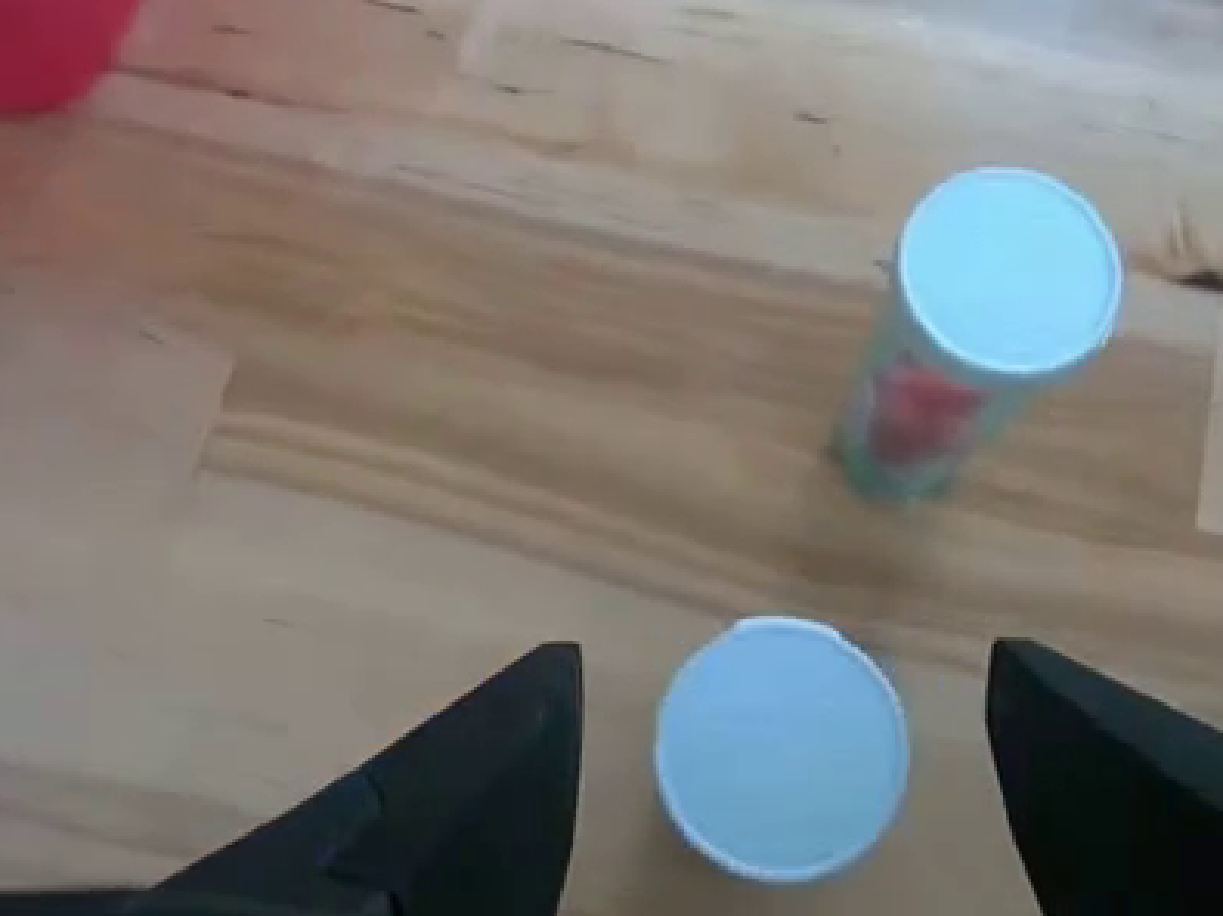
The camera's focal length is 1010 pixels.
(1) Can you estimate how wide the white cap at [784, 744] actually is?
Solution: 0.025 m
(2) camera to the white cap at [784, 744] distance pls
Solution: 0.100 m
